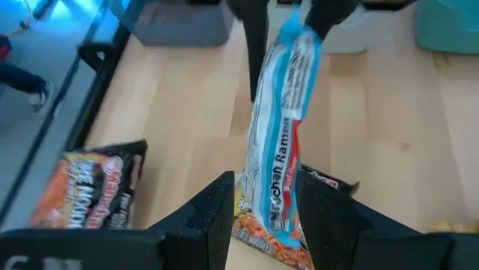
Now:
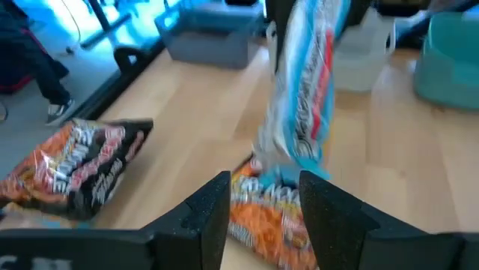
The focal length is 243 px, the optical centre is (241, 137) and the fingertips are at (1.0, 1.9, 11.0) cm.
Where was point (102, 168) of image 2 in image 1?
[112, 206]
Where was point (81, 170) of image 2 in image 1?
[94, 216]
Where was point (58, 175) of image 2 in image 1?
[74, 227]
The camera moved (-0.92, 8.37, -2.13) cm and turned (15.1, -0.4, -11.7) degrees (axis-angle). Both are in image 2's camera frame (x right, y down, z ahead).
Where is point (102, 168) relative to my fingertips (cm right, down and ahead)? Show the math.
Same point in image 1: (112, 206)
Lens distortion: small
With the camera's turn undone = (112, 206) rotated by (-15.1, 0.4, 11.7) degrees = (82, 250)
Disparity in y = 250 - 168 = 82 px
Pixels from centre = 250 - 137 = 113 px
Depth = (focal length × move down - pixels from centre × move ahead) / disparity = (243 × 8.37 - 113 × (-2.13)) / 82 = (2033.91 - (-240.69)) / 82 = 2274.6 / 82 = 27.7 cm
Right of the camera ≈ -16.1 cm
Down from the camera ≈ 3.6 cm
From the fingertips = (right, down, depth) - fingertips = (-16.1, 3.6, 27.7) - (1.0, 1.9, 11.0) = (-17.1, 1.7, 16.7) cm
Between the fingers? no
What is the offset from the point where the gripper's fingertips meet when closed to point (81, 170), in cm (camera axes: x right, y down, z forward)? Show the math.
Same point in image 1: (94, 216)
Lens distortion: small
With the camera's turn undone = (94, 216) rotated by (-15.1, 0.4, 11.7) degrees = (58, 257)
Disparity in y = 257 - 170 = 87 px
Pixels from centre = 257 - 137 = 120 px
Depth = (focal length × move down - pixels from centre × move ahead) / disparity = (243 × 8.37 - 120 × (-2.13)) / 87 = (2033.91 - (-255.6)) / 87 = 2289.51 / 87 = 26.3 cm
Right of the camera ≈ -17.5 cm
Down from the camera ≈ 3.6 cm
From the fingertips = (right, down, depth) - fingertips = (-17.5, 3.6, 26.3) - (1.0, 1.9, 11.0) = (-18.5, 1.7, 15.3) cm
Between the fingers? no
